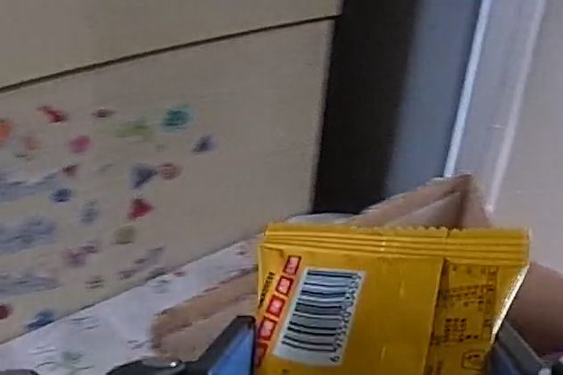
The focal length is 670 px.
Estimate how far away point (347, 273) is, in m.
0.139
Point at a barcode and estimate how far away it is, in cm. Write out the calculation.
Position in the image: (316, 326)
Edges: (306, 363), (331, 270)
Apparent span = √((331 − 306)² + (363 − 270)²) = 96 px
Physical span ≈ 2.0 cm
Depth = focal length × physical span ÷ apparent span = 670 × 2.0 ÷ 96 = 14.0 cm
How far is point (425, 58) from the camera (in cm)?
46.0
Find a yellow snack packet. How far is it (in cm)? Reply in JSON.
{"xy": [371, 326], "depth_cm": 13.4}
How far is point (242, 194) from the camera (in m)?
0.410
